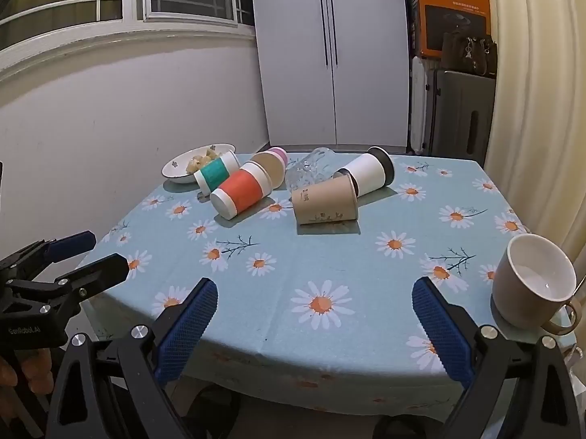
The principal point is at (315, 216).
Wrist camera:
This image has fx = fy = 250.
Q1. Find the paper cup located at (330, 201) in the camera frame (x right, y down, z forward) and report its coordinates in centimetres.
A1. (2.5, -1.7, 34.0)

